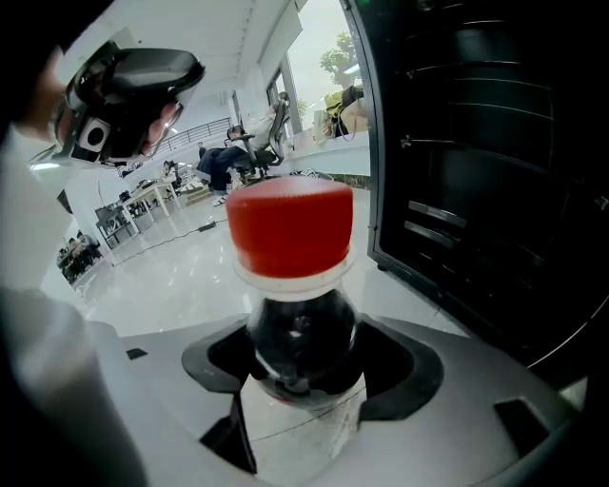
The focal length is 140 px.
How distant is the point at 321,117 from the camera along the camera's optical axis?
949mm

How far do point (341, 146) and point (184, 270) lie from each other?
1.213 metres

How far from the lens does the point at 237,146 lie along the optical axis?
4.192 feet

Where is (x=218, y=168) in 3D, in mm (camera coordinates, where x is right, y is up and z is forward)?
(-984, 831, 1366)

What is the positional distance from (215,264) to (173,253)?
1.418 ft

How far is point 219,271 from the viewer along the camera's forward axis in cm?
42.2

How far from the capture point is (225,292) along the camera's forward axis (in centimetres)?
33.9

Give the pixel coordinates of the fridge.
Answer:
(476, 171)

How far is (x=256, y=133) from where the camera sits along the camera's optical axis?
4.046 feet

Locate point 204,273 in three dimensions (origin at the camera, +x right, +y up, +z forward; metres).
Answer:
(-0.350, -0.106, 0.429)

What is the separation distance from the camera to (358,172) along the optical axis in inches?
36.38

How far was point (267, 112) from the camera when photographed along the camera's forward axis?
49.71 inches

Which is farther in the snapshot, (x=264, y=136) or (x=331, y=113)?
(x=264, y=136)

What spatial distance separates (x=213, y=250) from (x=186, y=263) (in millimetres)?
132

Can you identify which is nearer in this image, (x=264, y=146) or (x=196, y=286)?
(x=196, y=286)

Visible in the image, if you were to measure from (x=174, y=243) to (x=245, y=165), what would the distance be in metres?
1.116

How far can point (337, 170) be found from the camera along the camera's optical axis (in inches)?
43.63

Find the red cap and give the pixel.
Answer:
[291,228]

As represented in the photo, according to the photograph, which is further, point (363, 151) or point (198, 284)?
point (363, 151)
